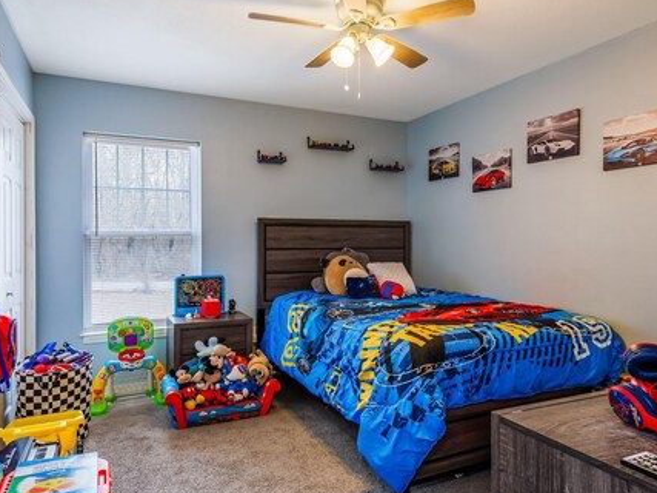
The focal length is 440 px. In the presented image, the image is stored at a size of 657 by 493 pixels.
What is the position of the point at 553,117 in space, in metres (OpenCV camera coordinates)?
(1.62, -0.93, 3.25)

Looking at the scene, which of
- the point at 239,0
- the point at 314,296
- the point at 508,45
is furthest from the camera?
the point at 314,296

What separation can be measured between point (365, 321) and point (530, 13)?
1978 millimetres

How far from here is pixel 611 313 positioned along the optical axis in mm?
2896

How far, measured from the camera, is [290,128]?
13.6ft

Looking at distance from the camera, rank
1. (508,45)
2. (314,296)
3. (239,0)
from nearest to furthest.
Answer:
(239,0)
(508,45)
(314,296)

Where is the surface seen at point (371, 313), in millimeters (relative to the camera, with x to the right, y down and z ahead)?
(283, 446, 2941)

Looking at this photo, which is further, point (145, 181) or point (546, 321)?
point (145, 181)

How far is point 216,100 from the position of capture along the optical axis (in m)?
3.84

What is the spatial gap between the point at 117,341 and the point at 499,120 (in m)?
3.49

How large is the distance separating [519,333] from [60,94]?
142 inches

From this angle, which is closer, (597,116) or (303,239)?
(597,116)

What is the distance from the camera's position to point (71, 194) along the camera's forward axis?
335cm

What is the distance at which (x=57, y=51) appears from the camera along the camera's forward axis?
290cm

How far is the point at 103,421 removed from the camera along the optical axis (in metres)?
2.97

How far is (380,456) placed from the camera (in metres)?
2.06

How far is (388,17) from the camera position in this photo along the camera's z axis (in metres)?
2.18

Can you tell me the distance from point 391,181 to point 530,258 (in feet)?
5.67

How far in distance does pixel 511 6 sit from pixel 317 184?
2.27m

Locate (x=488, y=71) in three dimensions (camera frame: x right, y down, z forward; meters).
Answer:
(1.20, -1.32, 3.36)

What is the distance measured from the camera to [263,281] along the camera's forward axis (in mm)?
3948

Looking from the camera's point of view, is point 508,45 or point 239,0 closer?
point 239,0

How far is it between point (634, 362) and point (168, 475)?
2.18 meters
